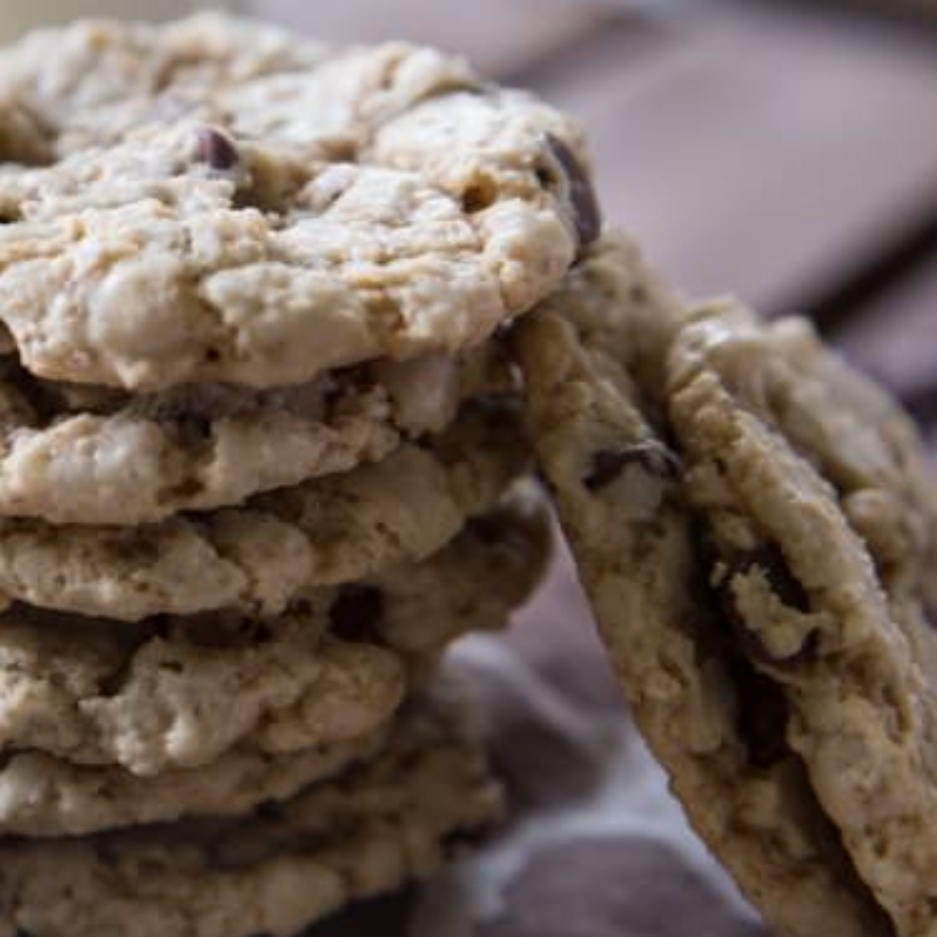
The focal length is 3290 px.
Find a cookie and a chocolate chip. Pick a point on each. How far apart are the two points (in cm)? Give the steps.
Cookie: pixel (169, 207), depth ≈ 29.5 cm
Chocolate chip: pixel (774, 586), depth ≈ 29.7 cm
Gap in the image plane ≈ 6.4 cm
Depth gap = 29.7 − 29.5 = 0.2 cm
Total distance = √(gap in the image plane² + depth gap²) = √(6.4² + 0.2²) = 6.4 cm
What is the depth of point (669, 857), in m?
0.338
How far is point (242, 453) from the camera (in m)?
0.285
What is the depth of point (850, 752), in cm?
29.1
